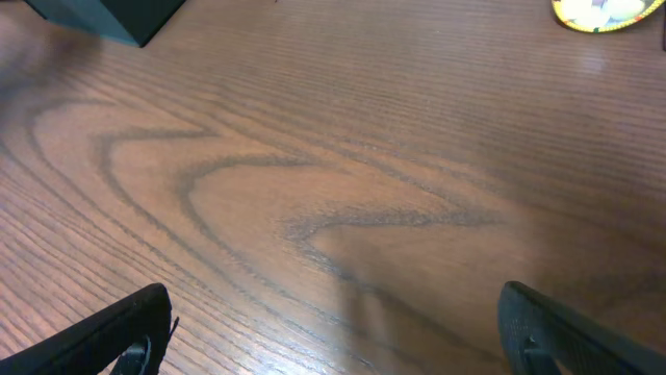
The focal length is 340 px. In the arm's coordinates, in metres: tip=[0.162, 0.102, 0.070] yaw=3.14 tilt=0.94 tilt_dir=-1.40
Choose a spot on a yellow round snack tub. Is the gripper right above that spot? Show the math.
Yellow round snack tub: pixel (593, 16)
Spot straight below the gripper: (370, 334)
Gap right in the image ~ 0.145 m
Gap up in the image ~ 0.169 m
Image right, in the arm's axes = (cos(yaw), sin(yaw)) = (cos(3.14), sin(3.14)) = (-1.000, 0.002)
Image up, in the arm's axes = (-sin(yaw), cos(yaw)) = (-0.002, -1.000)
Move = gap right * image right + gap up * image up = 0.145 * (-1.000, 0.002) + 0.169 * (-0.002, -1.000) = (-0.145, -0.169) m
New position = tip + move = (0.162, 0.102) + (-0.145, -0.169) = (0.017, -0.067) m
Length of the move = sqrt((-0.145)**2 + (-0.169)**2) = 0.223 m
Lined up (within 0.02 m)? 0.223 >= 0.02, so no
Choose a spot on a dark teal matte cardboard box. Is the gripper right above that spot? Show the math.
Dark teal matte cardboard box: pixel (126, 20)
Spot straight below the gripper: (370, 334)
Gap right in the image ~ -0.199 m
Gap up in the image ~ 0.256 m
Image right, in the arm's axes = (cos(yaw), sin(yaw)) = (cos(3.14), sin(3.14)) = (-1.000, 0.002)
Image up, in the arm's axes = (-sin(yaw), cos(yaw)) = (-0.002, -1.000)
Move = gap right * image right + gap up * image up = -0.199 * (-1.000, 0.002) + 0.256 * (-0.002, -1.000) = (0.198, -0.256) m
New position = tip + move = (0.162, 0.102) + (0.198, -0.256) = (0.360, -0.154) m
Length of the move = sqrt(0.198**2 + (-0.256)**2) = 0.324 m
Lined up (within 0.02 m)? 0.324 >= 0.02, so no
